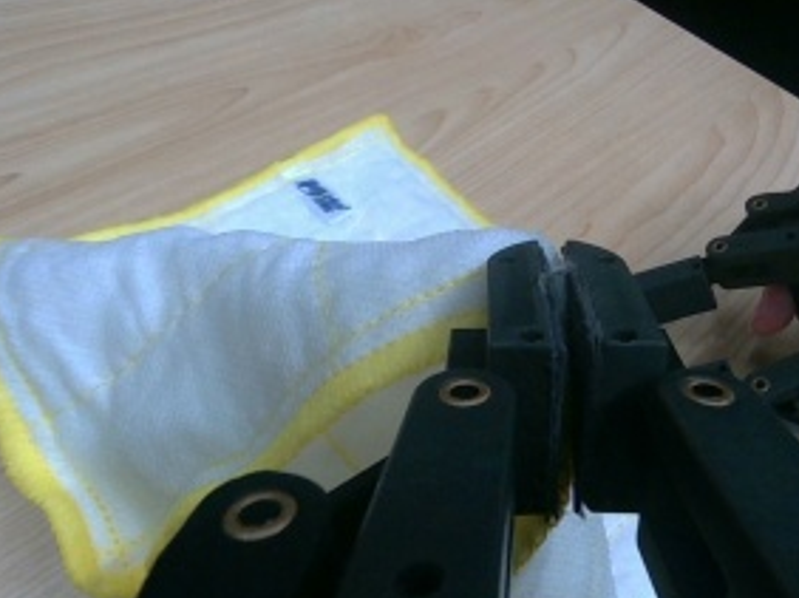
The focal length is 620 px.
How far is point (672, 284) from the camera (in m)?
0.223
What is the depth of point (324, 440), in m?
0.127
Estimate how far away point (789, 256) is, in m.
0.210
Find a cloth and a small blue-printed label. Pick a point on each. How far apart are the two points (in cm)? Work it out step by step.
Cloth: at (202, 344), depth ≈ 16.2 cm
Small blue-printed label: at (332, 208), depth ≈ 24.8 cm
Difference across the image ≈ 4.7 cm
Depth difference = 24.8 - 16.2 = 8.6 cm
Straight-line distance = √(difference across the image² + depth difference²) = √(4.7² + 8.6²) = 9.8 cm
